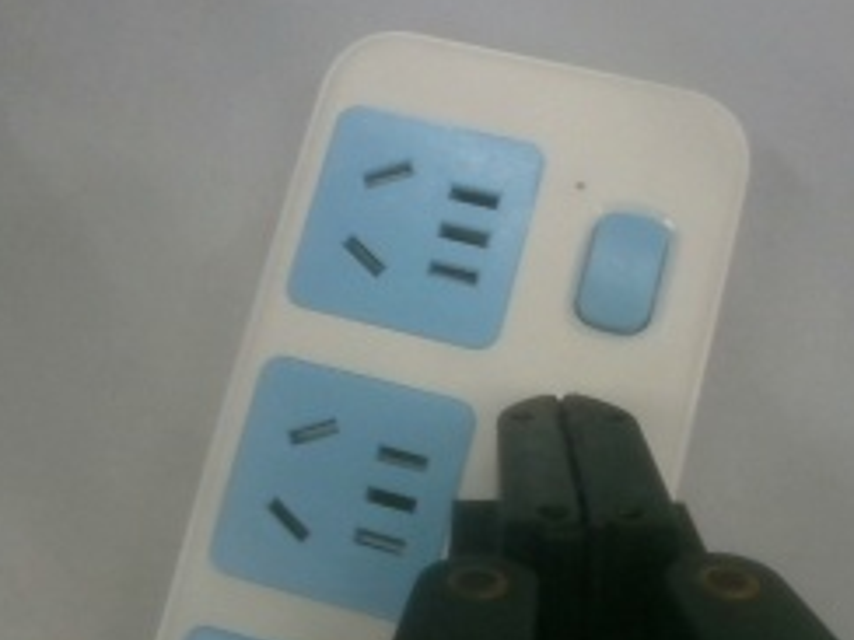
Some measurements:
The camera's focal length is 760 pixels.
[request] If you read the photo like a line of English text, does the blue switch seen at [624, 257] come after or before the middle?
[reply] After.
[request] If the robot kept only the left half of the image, would the blue switch still be visible?
[reply] No.
